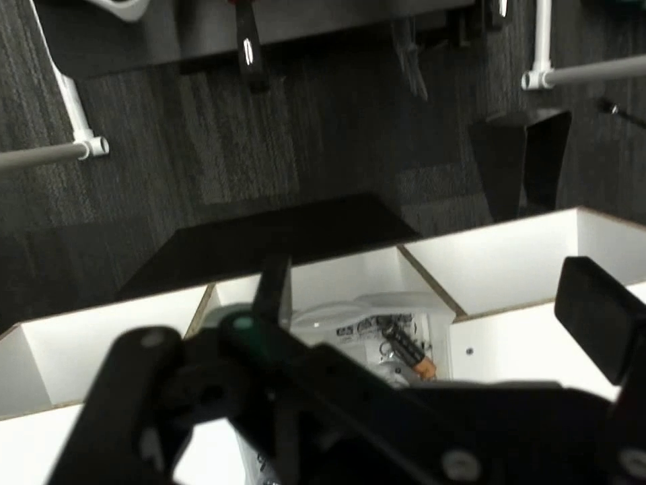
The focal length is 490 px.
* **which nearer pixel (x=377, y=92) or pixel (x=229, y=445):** Pixel (x=229, y=445).
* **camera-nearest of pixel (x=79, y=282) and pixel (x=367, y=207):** Pixel (x=367, y=207).
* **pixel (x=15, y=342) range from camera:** 73 cm.
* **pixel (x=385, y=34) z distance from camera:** 116 cm.
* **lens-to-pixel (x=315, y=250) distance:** 83 cm.
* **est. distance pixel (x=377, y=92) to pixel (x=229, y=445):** 94 cm.
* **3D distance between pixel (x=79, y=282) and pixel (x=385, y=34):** 97 cm.
